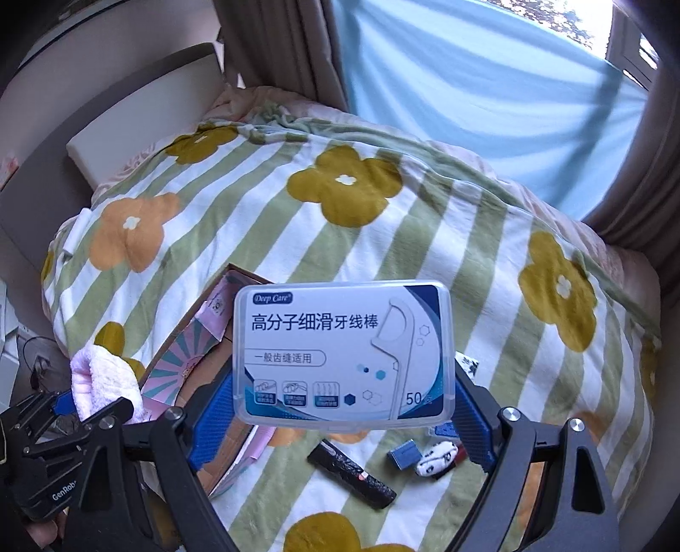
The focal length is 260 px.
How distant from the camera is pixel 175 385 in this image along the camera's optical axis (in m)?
0.340

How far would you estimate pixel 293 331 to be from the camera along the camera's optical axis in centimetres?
9.2

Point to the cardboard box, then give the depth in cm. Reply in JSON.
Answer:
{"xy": [179, 365], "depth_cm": 33.8}

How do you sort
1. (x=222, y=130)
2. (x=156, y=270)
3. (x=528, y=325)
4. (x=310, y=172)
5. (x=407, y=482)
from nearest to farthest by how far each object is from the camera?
(x=407, y=482) → (x=528, y=325) → (x=156, y=270) → (x=310, y=172) → (x=222, y=130)

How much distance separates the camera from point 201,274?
1.558 feet

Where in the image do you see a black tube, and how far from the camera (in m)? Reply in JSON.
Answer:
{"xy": [353, 474], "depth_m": 0.306}

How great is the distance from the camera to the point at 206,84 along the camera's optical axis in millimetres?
667

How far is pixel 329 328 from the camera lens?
0.091 m

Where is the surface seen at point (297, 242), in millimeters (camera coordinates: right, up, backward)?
(-82, 92, -497)

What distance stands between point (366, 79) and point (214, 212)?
0.769 metres

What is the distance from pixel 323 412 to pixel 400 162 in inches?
24.48

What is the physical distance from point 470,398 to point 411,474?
34.9 centimetres

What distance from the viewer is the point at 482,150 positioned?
76.6cm

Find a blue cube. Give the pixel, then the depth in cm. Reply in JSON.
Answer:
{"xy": [402, 453], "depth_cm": 31.2}

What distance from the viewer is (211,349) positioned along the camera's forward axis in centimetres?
40.2

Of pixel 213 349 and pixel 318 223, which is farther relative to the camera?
pixel 318 223

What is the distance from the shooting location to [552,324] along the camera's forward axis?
0.385 metres

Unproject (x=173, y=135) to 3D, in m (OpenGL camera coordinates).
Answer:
(-0.593, 0.551, -0.663)

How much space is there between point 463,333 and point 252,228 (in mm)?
460

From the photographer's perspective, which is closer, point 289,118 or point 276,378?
point 276,378
